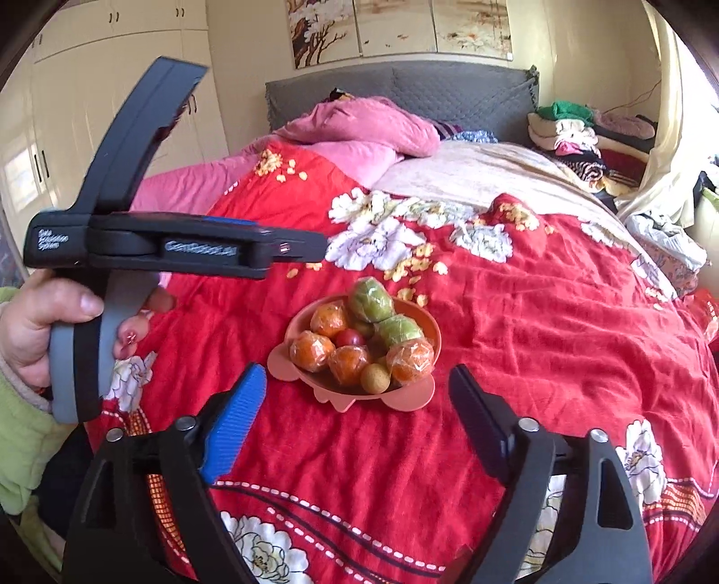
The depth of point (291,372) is 246 mm.
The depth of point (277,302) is 333 mm.
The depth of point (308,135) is 843 mm.
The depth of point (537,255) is 361 mm.
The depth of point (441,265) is 342 mm.
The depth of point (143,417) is 208 mm.
